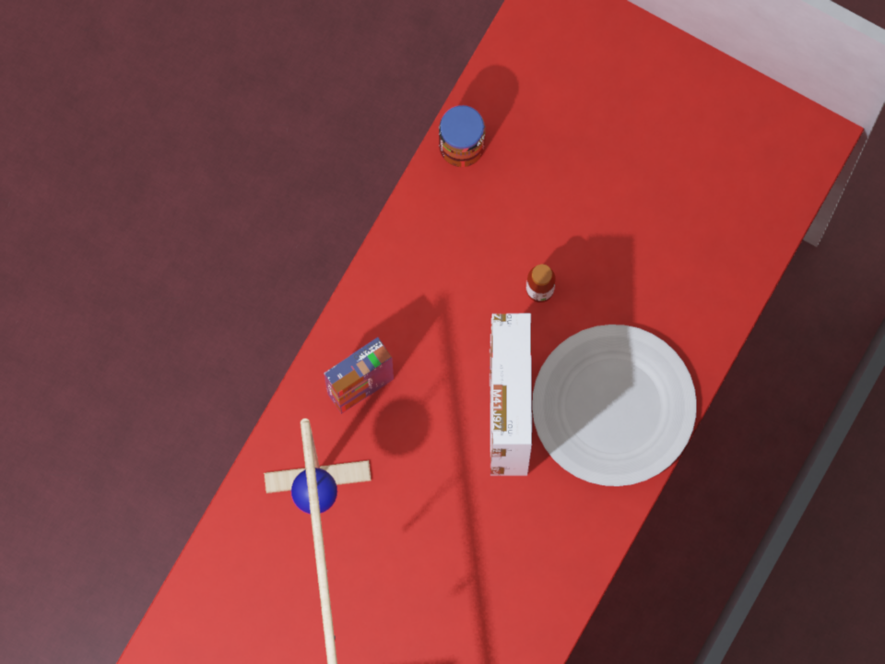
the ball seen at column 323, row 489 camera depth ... 4.91 metres
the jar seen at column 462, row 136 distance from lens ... 5.26 metres
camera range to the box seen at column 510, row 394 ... 5.02 metres
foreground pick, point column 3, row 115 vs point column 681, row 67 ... point column 681, row 67
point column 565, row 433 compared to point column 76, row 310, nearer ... point column 565, row 433
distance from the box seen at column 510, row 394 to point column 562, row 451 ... 0.28 metres
